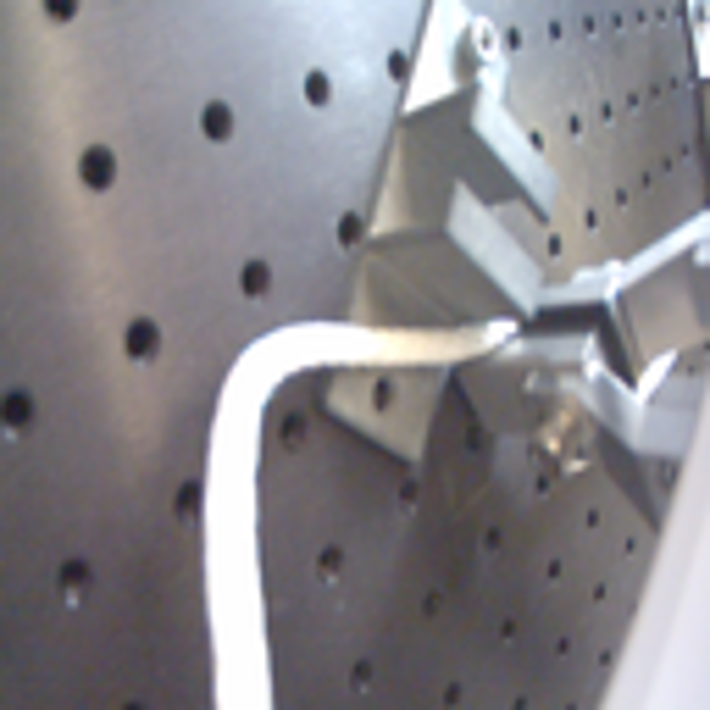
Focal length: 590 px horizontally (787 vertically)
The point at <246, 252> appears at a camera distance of 11.1cm.
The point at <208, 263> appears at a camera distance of 10.6cm.
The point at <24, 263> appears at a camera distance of 8.6cm.
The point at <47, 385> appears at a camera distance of 8.9cm.
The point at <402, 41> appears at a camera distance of 13.3cm.
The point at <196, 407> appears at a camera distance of 10.5cm.
